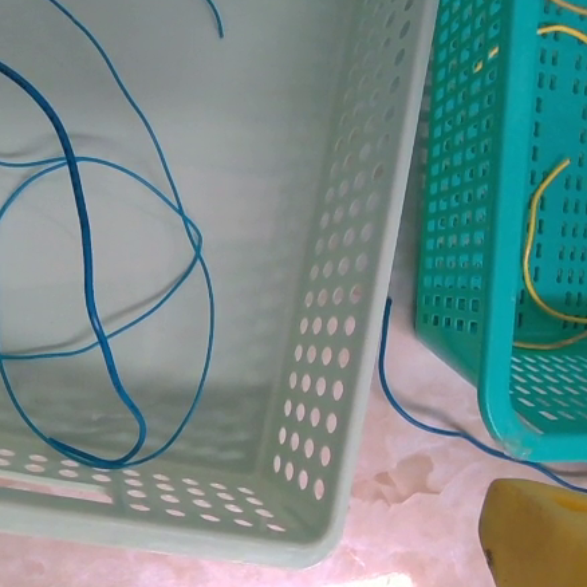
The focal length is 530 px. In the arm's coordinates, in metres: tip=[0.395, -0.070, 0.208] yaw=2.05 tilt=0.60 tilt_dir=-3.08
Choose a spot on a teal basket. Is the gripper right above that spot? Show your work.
Teal basket: pixel (524, 102)
Where the gripper would land: (120, 404)
Error right in the picture: about 0.153 m
Error up in the picture: about 0.132 m
Picture right, in the arm's axes = (cos(yaw), sin(yaw)) = (cos(2.05), sin(2.05)) = (-0.461, 0.887)
Picture up, in the arm's axes = (-sin(yaw), cos(yaw)) = (-0.887, -0.461)
Move = error right * picture right + error up * picture up = 0.153 * (-0.461, 0.887) + 0.132 * (-0.887, -0.461) = (-0.188, 0.075) m
Goal = tip + move = (0.395, -0.070) + (-0.188, 0.075) = (0.207, 0.005) m
Length of the move = sqrt((-0.188)^2 + 0.075^2) = 0.202 m
Lined up (within 0.02 m)? 0.202 >= 0.02, so no
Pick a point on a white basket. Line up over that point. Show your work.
White basket: pixel (286, 119)
Where the gripper would land: (120, 404)
Error right in the picture: about 0.089 m
Error up in the picture: about 0.162 m
Picture right, in the arm's axes = (cos(yaw), sin(yaw)) = (cos(2.05), sin(2.05)) = (-0.461, 0.887)
Picture up, in the arm's axes = (-sin(yaw), cos(yaw)) = (-0.887, -0.461)
Move = error right * picture right + error up * picture up = 0.089 * (-0.461, 0.887) + 0.162 * (-0.887, -0.461) = (-0.185, 0.004) m
Goal = tip + move = (0.395, -0.070) + (-0.185, 0.004) = (0.210, -0.066) m
Length of the move = sqrt((-0.185)^2 + 0.004^2) = 0.185 m
Lined up already (within 0.02 m)? 0.185 >= 0.02, so no
